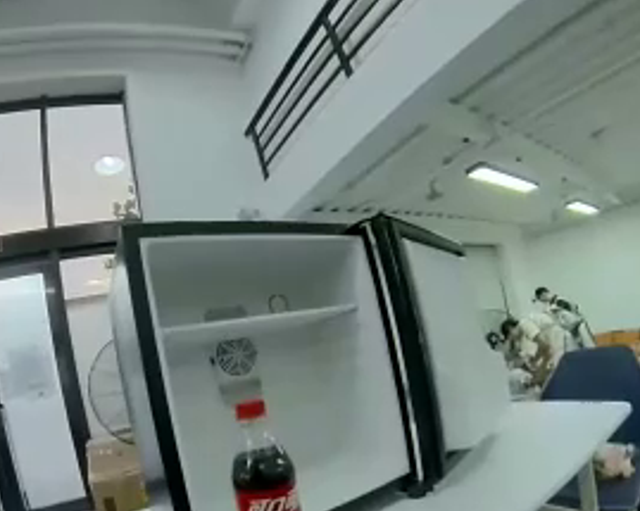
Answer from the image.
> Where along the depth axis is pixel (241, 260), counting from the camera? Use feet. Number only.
2
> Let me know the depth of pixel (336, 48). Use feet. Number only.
10
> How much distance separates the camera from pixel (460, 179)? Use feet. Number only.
13
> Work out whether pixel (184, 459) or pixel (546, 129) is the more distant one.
pixel (546, 129)
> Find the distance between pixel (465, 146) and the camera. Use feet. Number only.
11
